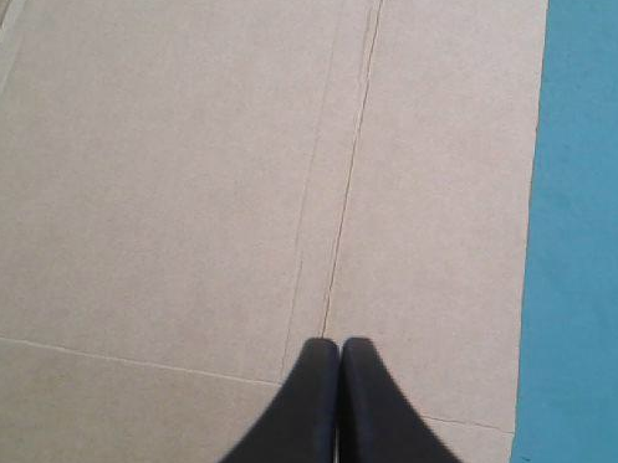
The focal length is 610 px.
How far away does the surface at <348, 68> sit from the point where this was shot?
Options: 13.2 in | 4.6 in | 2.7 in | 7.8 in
13.2 in
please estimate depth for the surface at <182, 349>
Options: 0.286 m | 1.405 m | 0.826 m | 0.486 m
0.286 m
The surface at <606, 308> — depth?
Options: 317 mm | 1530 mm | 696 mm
317 mm
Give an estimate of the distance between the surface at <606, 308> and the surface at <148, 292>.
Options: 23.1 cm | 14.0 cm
23.1 cm
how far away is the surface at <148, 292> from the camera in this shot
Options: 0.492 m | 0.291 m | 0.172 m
0.291 m
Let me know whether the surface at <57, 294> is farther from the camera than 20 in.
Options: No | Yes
No
